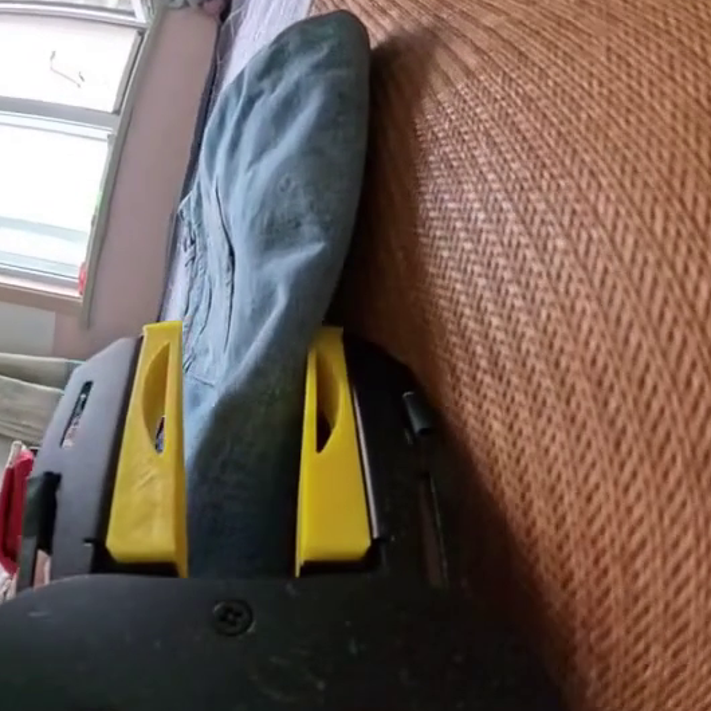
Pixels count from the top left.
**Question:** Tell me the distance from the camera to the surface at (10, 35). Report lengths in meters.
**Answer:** 1.09 metres

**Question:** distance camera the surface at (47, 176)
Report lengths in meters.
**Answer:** 1.58 metres

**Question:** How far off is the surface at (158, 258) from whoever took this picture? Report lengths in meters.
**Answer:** 1.73 metres

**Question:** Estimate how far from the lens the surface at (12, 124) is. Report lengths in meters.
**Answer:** 1.36 metres

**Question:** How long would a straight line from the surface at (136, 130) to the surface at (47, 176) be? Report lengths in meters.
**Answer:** 0.71 metres

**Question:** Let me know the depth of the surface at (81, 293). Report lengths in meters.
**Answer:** 1.64 metres

